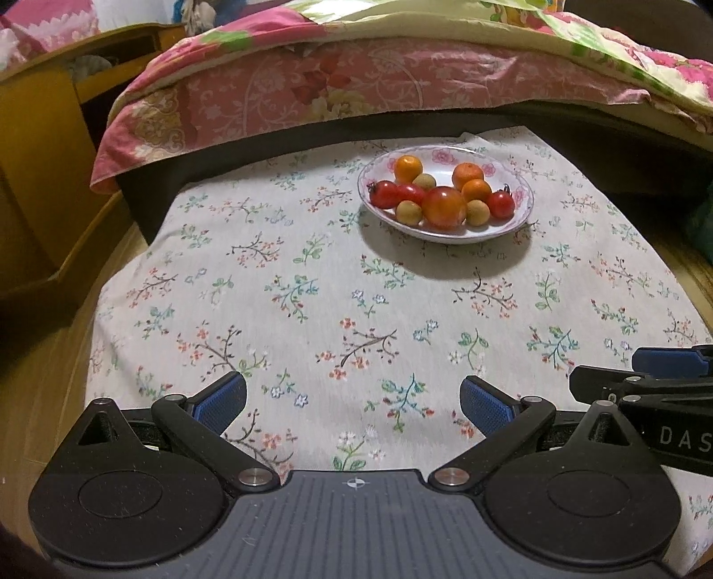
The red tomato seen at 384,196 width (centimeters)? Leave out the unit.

2.8

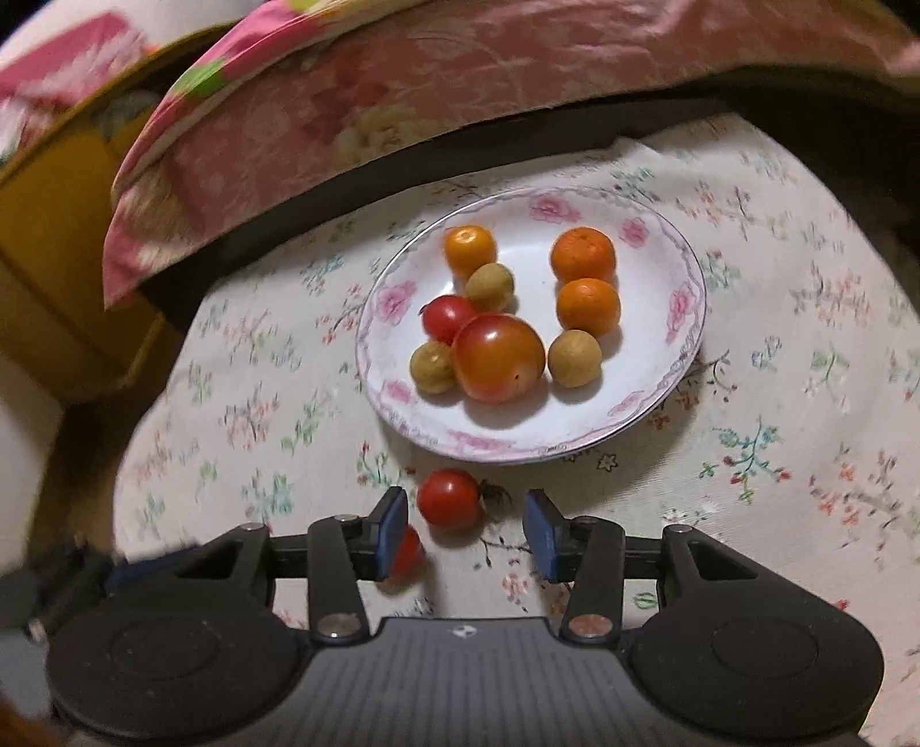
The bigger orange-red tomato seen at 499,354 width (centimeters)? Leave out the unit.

4.1

